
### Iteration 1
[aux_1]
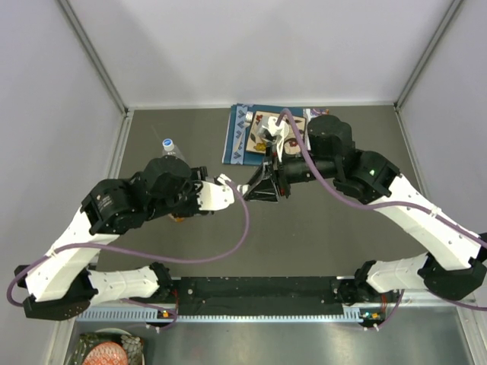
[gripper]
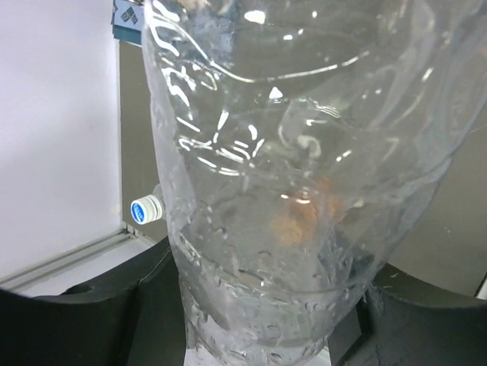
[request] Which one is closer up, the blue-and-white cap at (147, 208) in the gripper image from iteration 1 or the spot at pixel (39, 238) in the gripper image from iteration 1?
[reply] blue-and-white cap at (147, 208) in the gripper image from iteration 1
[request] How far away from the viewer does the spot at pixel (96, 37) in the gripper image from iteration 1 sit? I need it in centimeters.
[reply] 66

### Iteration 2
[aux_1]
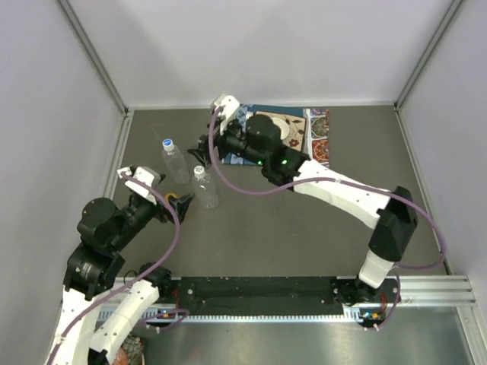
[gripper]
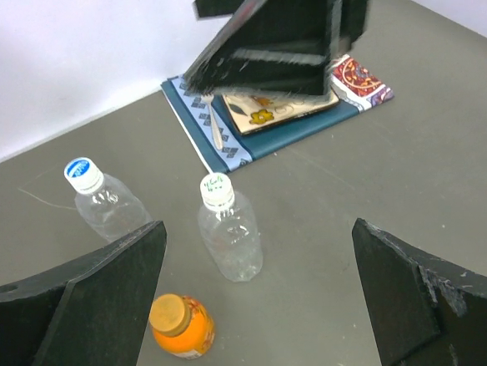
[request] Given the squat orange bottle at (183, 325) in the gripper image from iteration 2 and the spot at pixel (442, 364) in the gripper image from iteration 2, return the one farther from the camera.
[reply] squat orange bottle at (183, 325) in the gripper image from iteration 2
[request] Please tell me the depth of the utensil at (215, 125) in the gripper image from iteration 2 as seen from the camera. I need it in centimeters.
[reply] 64
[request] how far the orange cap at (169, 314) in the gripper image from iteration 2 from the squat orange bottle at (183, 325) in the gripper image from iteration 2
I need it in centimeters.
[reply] 2
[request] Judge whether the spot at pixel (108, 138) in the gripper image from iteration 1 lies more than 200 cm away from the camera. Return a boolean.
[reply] false
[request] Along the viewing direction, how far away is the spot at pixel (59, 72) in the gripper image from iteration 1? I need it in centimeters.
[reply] 63
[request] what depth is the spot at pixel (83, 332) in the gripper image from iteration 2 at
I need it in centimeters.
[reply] 8
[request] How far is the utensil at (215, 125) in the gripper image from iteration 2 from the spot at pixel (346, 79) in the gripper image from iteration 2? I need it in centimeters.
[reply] 29
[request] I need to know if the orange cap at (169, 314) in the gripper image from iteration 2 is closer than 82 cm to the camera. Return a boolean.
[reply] true
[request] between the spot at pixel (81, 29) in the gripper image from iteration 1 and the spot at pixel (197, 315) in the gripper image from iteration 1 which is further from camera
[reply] spot at pixel (81, 29) in the gripper image from iteration 1
